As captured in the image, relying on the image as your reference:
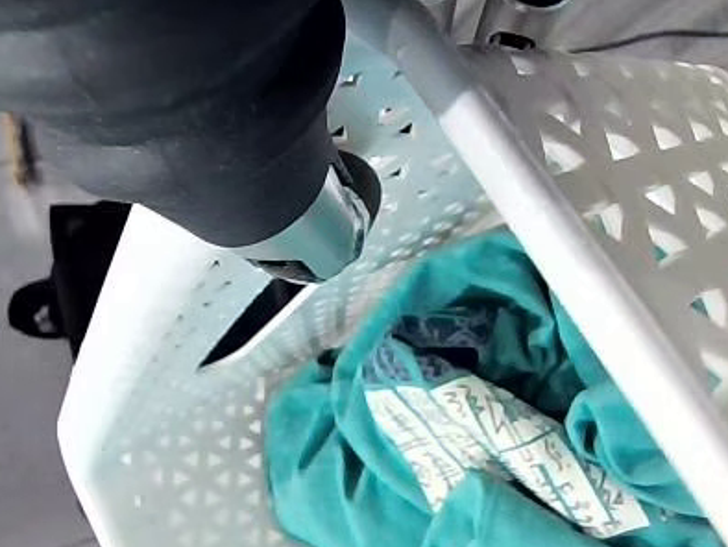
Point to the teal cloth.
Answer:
(486, 492)

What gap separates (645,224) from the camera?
104mm

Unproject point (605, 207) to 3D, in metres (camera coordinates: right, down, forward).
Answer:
(0.040, -0.011, 0.097)

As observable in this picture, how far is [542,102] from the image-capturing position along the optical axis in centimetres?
10.5

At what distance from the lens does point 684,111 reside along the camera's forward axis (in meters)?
0.149

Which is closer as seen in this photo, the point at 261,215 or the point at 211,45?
the point at 211,45

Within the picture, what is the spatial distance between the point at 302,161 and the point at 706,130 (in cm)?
13.0

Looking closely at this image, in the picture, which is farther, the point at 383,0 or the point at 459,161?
the point at 459,161

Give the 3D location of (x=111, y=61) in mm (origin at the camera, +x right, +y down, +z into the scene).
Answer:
(-23, -19, 48)

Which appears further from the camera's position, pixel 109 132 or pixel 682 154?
pixel 682 154

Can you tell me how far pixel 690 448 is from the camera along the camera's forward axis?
79 millimetres

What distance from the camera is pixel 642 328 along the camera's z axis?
0.081 metres

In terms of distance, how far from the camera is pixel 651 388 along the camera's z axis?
0.081 metres

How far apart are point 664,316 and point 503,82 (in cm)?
4.7

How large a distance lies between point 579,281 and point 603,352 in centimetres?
1.0

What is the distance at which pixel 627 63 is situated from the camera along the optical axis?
0.461 feet

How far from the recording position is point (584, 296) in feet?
0.272

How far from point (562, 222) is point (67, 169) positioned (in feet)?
0.223
